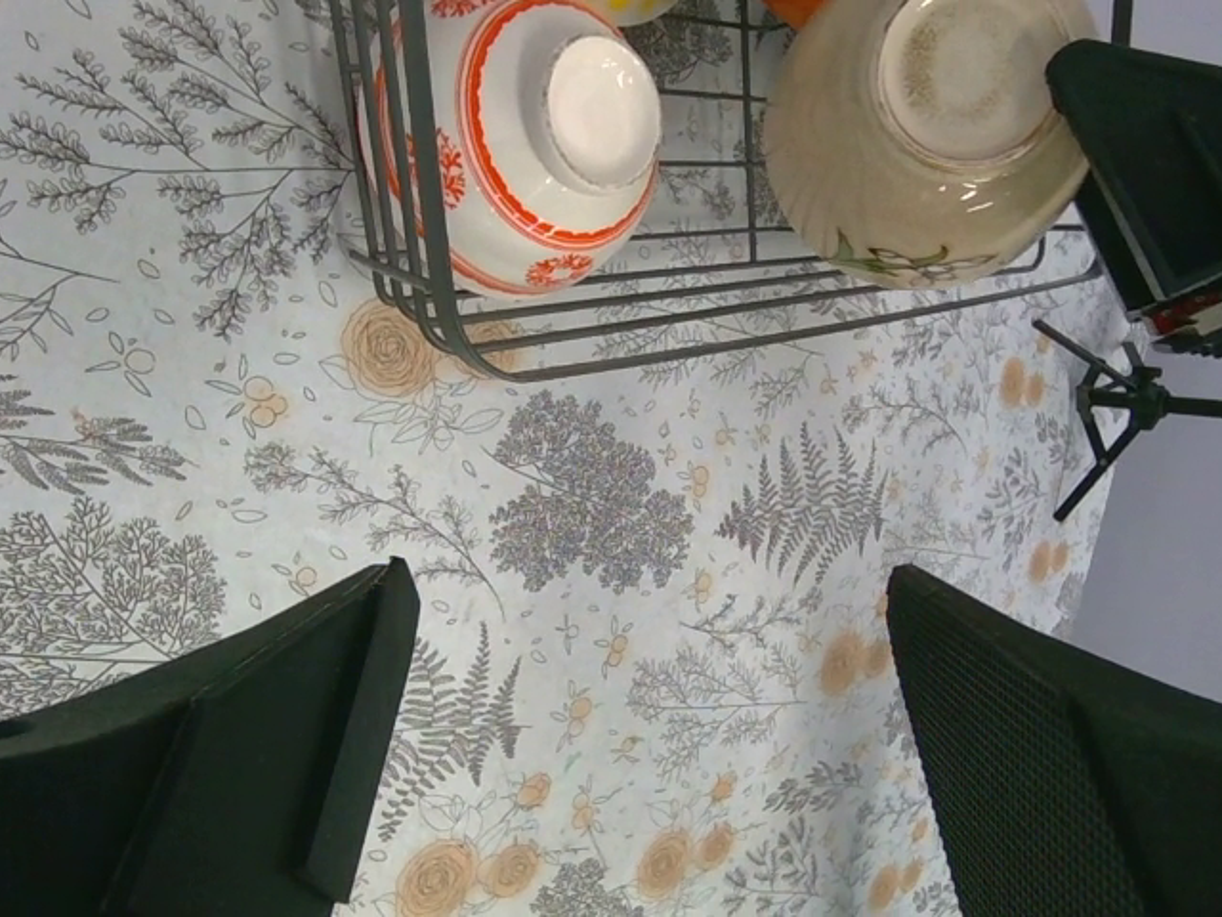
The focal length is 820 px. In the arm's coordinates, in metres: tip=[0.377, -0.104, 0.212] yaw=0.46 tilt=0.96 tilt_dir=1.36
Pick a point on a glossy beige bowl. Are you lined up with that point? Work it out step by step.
Glossy beige bowl: pixel (925, 163)
Spot straight below the gripper: (288, 445)
Gap right in the image ≈ 0.141 m
Gap up in the image ≈ 0.093 m
Image right, in the arm's axes = (cos(yaw), sin(yaw)) = (cos(0.46), sin(0.46)) = (0.896, 0.444)
Image up, in the arm's axes = (-sin(yaw), cos(yaw)) = (-0.444, 0.896)
Move = gap right * image right + gap up * image up = 0.141 * (0.896, 0.444) + 0.093 * (-0.444, 0.896) = (0.085, 0.146) m
Target = tip + move = (0.377, -0.104) + (0.085, 0.146) = (0.462, 0.042) m
Distance to move = sqrt(0.085^2 + 0.146^2) = 0.169 m
Lined up (within 0.02 m)? 0.169 >= 0.02, so no
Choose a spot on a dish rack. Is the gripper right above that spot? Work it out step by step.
Dish rack: pixel (661, 314)
Spot straight below the gripper: (288, 445)
Gap right in the image ≈ 0.177 m
Gap up in the image ≈ 0.048 m
Image right, in the arm's axes = (cos(yaw), sin(yaw)) = (cos(0.46), sin(0.46)) = (0.896, 0.444)
Image up, in the arm's axes = (-sin(yaw), cos(yaw)) = (-0.444, 0.896)
Move = gap right * image right + gap up * image up = 0.177 * (0.896, 0.444) + 0.048 * (-0.444, 0.896) = (0.137, 0.122) m
Target = tip + move = (0.377, -0.104) + (0.137, 0.122) = (0.514, 0.018) m
Distance to move = sqrt(0.137^2 + 0.122^2) = 0.183 m
Lined up (within 0.02 m)? 0.183 >= 0.02, so no
